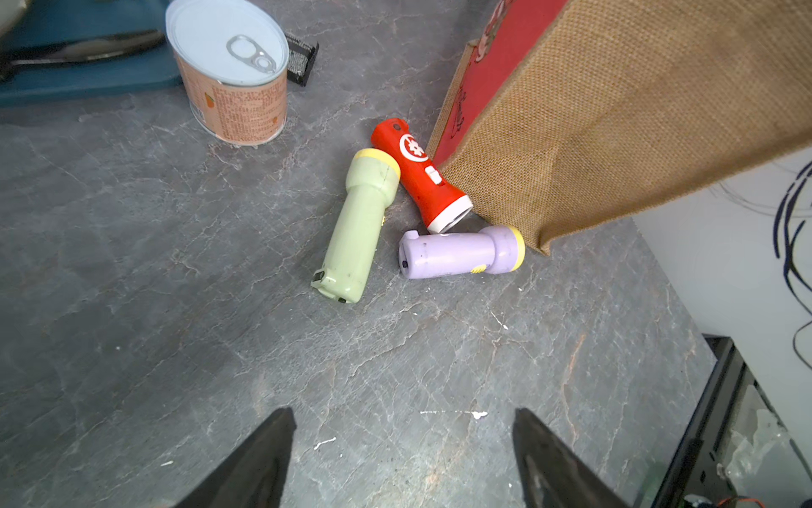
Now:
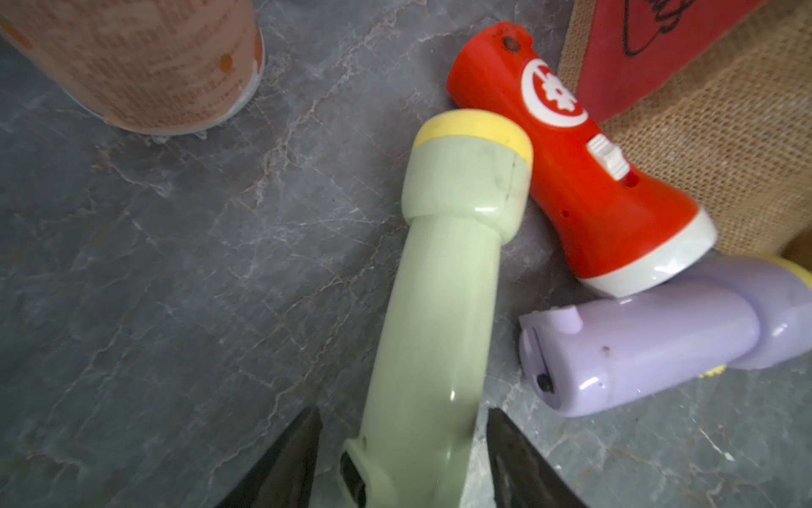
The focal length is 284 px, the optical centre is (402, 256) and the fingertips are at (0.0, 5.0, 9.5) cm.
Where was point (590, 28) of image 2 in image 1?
[445, 124]
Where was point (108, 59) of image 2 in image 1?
[238, 114]
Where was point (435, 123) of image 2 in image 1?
[360, 152]
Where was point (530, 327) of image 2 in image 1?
[401, 243]
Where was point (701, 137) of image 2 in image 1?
[480, 174]
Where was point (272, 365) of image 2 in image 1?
[282, 246]
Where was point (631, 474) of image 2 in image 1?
[452, 324]
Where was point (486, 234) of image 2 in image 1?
[378, 193]
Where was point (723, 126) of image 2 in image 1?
[486, 170]
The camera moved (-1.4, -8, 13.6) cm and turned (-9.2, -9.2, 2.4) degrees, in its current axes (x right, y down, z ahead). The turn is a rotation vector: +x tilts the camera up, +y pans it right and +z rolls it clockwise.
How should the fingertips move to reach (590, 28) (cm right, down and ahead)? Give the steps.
In image 1: (445, 124)
Lens distortion: small
With the camera's turn undone = (445, 124) rotated by (9.2, 9.2, -2.4) degrees = (493, 54)
Shift in x = 493 - 590 = -97 px
Pixels from centre = 493 - 402 = 91 px
Depth = (focal length * move right - pixels from centre * move ahead) / shift = (284 * (-1.4) - 91 * 13.6) / (-97) = (-397.6 - 1237.6) / (-97) = -1635.2 / (-97) = 16.9 cm
Right of the camera ≈ 11.2 cm
Down from the camera ≈ -12.7 cm
Offset = (right, down, depth) - fingertips = (11.2, -12.7, 16.9) - (0.0, 5.0, 9.5) = (11.2, -17.7, 7.4) cm
Between the fingers? no
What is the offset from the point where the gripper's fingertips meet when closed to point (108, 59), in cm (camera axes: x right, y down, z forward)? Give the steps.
In image 1: (238, 114)
Lens distortion: small
With the camera's turn undone = (238, 114) rotated by (9.2, 9.2, -2.4) degrees = (276, 73)
Shift in x = 276 - 108 = 168 px
Pixels from centre = 276 - 402 = -126 px
Depth = (focal length * move right - pixels from centre * move ahead) / shift = (284 * (-1.4) - (-126) * 13.6) / 168 = (-397.6 - (-1713.6)) / 168 = 1316 / 168 = 7.8 cm
Right of the camera ≈ -8.1 cm
Down from the camera ≈ -5.1 cm
Offset = (right, down, depth) - fingertips = (-8.1, -5.1, 7.8) - (0.0, 5.0, 9.5) = (-8.1, -10.1, -1.7) cm
Between the fingers? no
